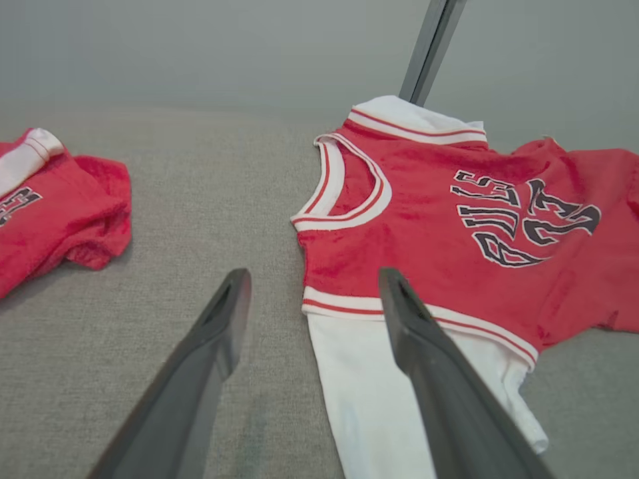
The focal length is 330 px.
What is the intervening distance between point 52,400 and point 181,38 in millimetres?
558

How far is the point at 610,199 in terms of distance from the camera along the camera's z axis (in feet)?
1.058

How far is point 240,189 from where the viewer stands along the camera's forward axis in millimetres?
283

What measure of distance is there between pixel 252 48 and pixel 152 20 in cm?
15.9

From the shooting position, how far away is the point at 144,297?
20.6cm

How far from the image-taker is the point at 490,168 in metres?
0.347

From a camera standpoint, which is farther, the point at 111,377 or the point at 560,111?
the point at 560,111

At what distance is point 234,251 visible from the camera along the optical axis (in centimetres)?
23.6

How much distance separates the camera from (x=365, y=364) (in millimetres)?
194

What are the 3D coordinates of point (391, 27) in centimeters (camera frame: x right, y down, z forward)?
(12.3, -36.5, 55.4)

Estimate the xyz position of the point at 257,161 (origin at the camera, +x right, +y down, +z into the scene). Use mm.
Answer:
(-59, -75, 319)

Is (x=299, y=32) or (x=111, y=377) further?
(x=299, y=32)

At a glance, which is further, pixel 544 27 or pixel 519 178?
pixel 544 27

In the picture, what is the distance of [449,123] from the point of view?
14.45 inches

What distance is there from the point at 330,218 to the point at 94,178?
18.2 centimetres

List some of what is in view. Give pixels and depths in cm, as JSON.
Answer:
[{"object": "garment", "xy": [443, 266], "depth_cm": 24.3}]

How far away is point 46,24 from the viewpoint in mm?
487

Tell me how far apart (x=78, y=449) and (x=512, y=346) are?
24.2 centimetres
